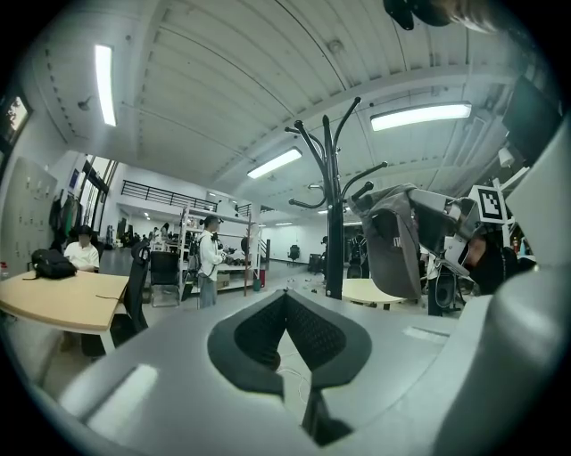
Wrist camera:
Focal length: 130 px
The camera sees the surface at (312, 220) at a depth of 517.2 cm.
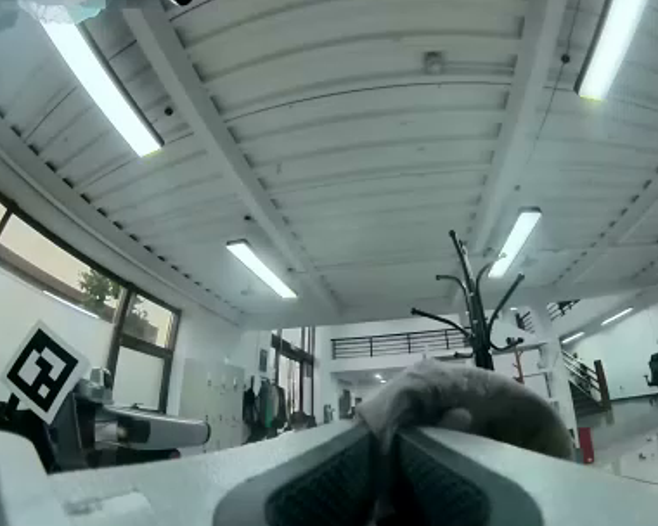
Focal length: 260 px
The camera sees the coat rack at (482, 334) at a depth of 65.6 cm.
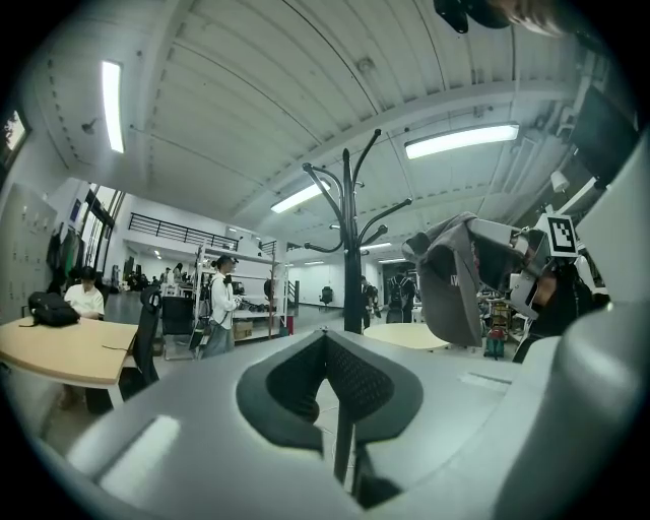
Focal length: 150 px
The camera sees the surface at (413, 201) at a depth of 268.7 cm.
